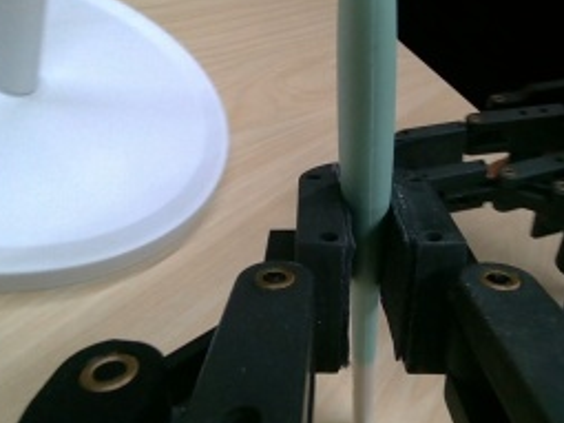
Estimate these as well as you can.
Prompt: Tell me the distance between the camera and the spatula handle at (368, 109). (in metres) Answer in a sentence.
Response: It's roughly 0.083 metres from the lens.

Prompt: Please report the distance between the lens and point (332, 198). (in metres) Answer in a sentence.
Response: That's 0.098 metres.

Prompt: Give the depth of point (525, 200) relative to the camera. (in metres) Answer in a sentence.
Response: It's 0.198 metres away.

